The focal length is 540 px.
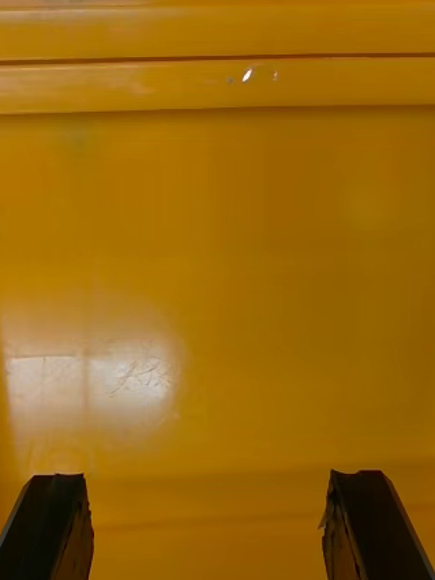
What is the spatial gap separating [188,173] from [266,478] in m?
0.200

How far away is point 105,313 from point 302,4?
17.7 centimetres

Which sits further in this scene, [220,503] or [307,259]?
[220,503]

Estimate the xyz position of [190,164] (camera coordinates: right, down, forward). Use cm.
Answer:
(-1.2, -5.8, 24.1)

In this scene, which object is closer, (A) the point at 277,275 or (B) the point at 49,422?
(A) the point at 277,275

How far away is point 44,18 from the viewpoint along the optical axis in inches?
5.99

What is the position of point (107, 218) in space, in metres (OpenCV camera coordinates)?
(-0.052, -0.034, 0.251)

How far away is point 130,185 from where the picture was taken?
0.801 ft

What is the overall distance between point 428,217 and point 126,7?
6.93 inches

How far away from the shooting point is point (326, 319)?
28.7 centimetres

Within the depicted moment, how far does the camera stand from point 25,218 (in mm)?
249

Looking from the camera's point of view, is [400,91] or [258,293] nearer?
[400,91]

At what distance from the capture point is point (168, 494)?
343 millimetres

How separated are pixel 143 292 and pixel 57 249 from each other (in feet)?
0.154

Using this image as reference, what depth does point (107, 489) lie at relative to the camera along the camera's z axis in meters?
0.339

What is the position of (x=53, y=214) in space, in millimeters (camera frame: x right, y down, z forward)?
(-77, -36, 249)

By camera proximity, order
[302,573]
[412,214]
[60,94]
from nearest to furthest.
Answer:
[60,94] < [412,214] < [302,573]

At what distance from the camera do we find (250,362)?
0.976 ft

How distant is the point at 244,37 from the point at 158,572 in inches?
12.15

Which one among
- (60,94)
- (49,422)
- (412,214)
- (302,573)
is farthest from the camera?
(302,573)

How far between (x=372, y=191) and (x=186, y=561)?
0.248 m

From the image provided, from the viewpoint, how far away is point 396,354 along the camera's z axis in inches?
11.84

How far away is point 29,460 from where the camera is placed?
0.325 m
